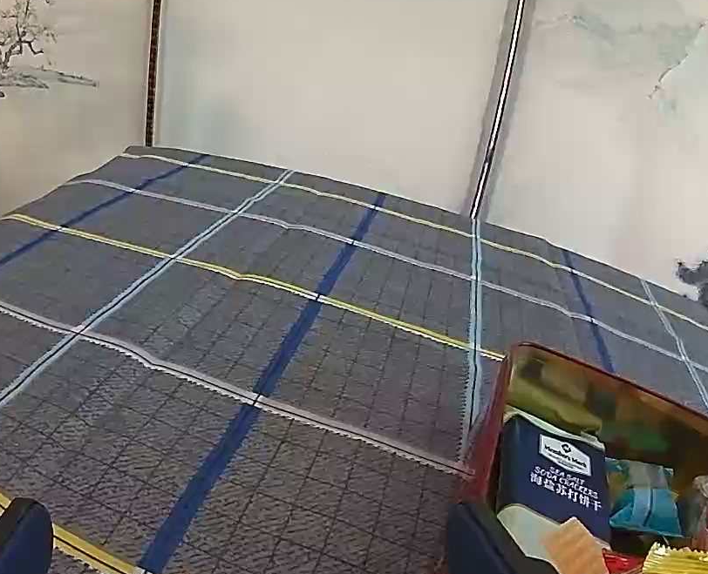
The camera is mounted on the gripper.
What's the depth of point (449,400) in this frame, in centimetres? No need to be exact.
28 cm
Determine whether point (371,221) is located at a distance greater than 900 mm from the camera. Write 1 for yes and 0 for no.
0
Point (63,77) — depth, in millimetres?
780 mm
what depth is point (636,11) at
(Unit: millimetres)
564 mm
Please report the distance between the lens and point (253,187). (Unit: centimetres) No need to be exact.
52 cm
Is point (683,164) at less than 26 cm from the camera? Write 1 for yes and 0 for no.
0
